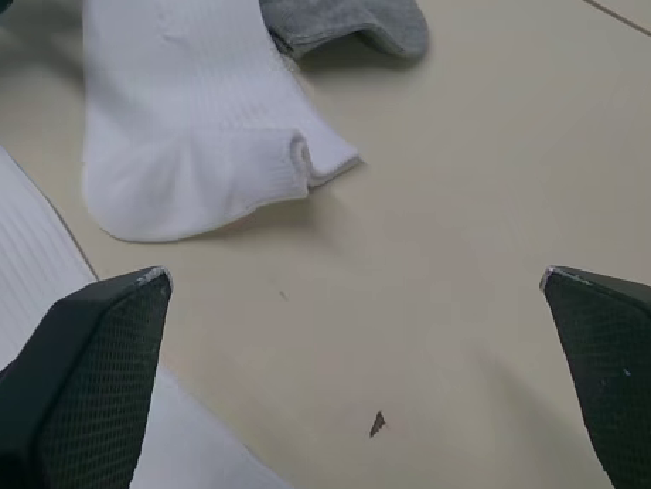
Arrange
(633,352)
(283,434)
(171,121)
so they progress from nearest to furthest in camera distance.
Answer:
(633,352) < (283,434) < (171,121)

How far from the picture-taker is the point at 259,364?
16.9 cm

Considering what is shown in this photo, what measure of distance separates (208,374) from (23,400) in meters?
0.108

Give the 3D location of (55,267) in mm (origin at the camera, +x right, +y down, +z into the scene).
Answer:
(-91, 8, 184)

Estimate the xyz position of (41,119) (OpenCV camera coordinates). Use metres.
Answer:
(-0.119, -0.052, 0.227)

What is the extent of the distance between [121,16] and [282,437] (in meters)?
0.184

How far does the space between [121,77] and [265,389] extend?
0.470 feet

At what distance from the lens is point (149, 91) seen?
224 mm

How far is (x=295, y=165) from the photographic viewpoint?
18.5 centimetres

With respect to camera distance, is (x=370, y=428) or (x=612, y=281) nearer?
(x=612, y=281)

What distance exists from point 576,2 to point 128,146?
24.3 cm

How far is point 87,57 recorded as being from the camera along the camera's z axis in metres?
0.233

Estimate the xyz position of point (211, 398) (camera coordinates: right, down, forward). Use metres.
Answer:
(-0.033, 0.045, 0.162)

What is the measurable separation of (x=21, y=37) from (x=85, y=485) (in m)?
0.256

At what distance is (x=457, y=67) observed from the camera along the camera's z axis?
25.5cm

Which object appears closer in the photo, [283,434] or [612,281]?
[612,281]

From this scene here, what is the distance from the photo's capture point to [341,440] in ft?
0.521

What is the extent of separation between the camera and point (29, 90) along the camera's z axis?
23.7cm

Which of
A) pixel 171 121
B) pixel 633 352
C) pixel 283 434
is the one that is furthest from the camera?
pixel 171 121

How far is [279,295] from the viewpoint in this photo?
0.603 feet

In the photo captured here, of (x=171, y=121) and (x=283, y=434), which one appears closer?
(x=283, y=434)

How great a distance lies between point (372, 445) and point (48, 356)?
0.112 meters

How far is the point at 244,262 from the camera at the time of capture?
0.623 feet
